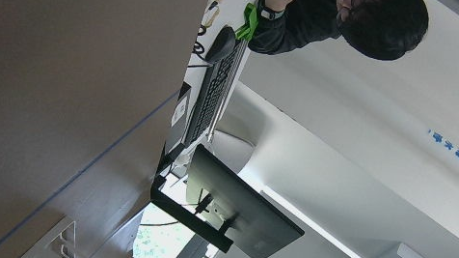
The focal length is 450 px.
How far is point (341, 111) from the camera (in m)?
2.511
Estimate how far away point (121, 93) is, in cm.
56.8
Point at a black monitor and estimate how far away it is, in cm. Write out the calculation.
Location: (229, 203)
Endpoints: (188, 169), (281, 248)
Apparent size = √((281 - 188)² + (248 - 169)²) = 122 px
True size ≈ 31.4 cm
Distance = focal length × true size / apparent size = 450 × 31.4 / 122 = 115.8 cm
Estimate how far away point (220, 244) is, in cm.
122.0
